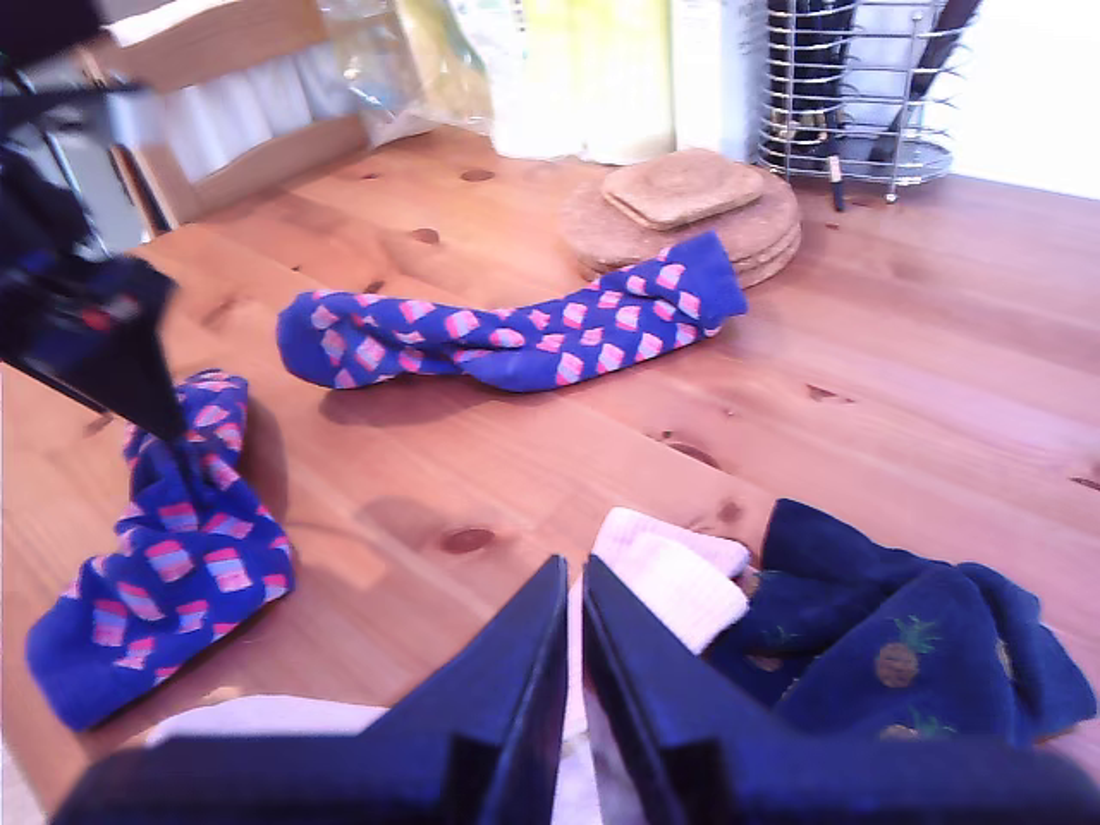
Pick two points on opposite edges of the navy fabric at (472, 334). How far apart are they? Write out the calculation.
Actual size ≈ 28.9 cm
Opposite edges: (285, 362), (742, 294)
Size in the image = √((742 - 285)² + (362 - 294)²) = 462 px
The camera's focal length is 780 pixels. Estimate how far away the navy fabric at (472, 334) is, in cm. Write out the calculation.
Distance from the camera = focal length · actual size / size in the image = 780 · 28.9 / 462 = 48.8 cm
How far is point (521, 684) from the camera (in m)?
0.09
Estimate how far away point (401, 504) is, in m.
0.43
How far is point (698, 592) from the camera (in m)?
0.32
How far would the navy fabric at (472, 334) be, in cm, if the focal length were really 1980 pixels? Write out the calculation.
Distance from the camera = focal length · actual size / size in the image = 1980 · 28.9 / 462 = 123.9 cm
